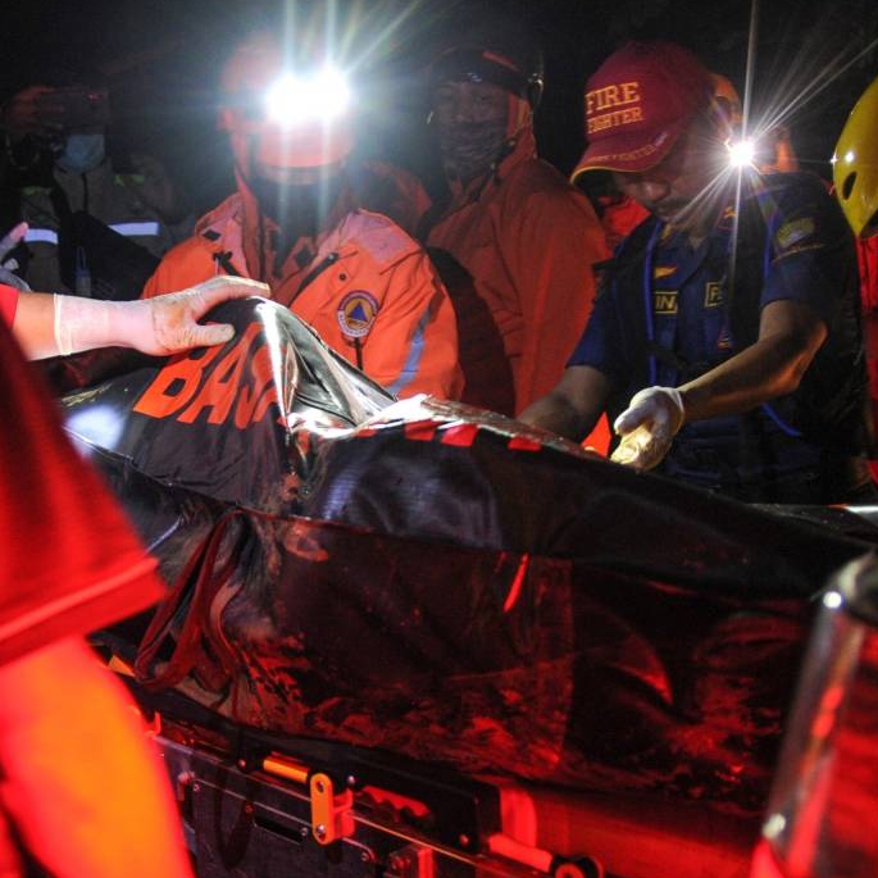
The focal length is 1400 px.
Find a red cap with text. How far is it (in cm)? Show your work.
Pixel: (642, 107)
Opposite edges: (571, 178), (694, 53)
Span in pixels = √((694 − 571)² + (178 − 53)²) = 175 px
True span ≈ 20.0 cm
Depth = focal length × true span ÷ span in pixels = 1400 × 20.0 ÷ 175 = 160.0 cm
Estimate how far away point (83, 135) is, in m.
2.42
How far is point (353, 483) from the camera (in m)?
0.90
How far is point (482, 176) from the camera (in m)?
2.04
